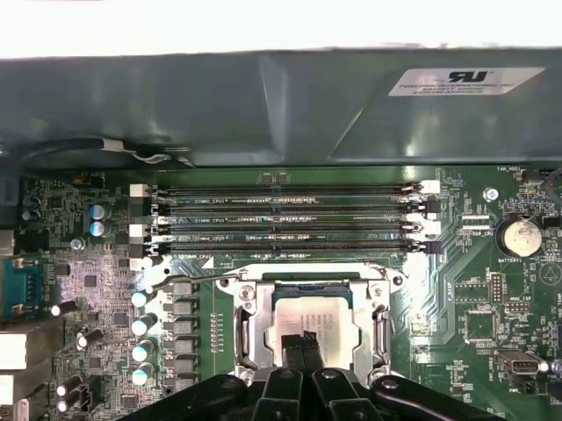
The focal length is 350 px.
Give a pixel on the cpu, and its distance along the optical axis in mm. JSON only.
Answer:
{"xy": [329, 320], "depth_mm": 182}

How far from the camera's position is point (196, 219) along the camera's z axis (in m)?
0.190

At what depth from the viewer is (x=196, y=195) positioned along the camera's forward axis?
0.191 metres

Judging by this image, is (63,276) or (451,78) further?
(63,276)

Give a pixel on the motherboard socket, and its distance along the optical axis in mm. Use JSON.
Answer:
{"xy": [248, 320], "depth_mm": 185}

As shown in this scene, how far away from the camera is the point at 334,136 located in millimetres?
134

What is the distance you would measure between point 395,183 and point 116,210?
154mm

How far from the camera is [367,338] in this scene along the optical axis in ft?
0.599

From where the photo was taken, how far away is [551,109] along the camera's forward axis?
104 mm

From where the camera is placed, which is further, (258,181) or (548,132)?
(258,181)

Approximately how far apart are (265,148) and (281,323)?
9.1 cm

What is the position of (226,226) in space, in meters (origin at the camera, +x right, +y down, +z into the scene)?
(-0.029, 0.007, 0.190)

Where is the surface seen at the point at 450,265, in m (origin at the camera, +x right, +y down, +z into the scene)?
(0.094, 0.028, 0.190)

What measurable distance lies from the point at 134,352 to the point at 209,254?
0.209 feet

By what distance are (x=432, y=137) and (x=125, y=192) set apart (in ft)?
0.516

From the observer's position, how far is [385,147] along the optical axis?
0.155 meters

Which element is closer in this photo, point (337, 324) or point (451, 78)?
point (451, 78)

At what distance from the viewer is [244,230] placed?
0.624ft

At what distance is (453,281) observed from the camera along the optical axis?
190 millimetres
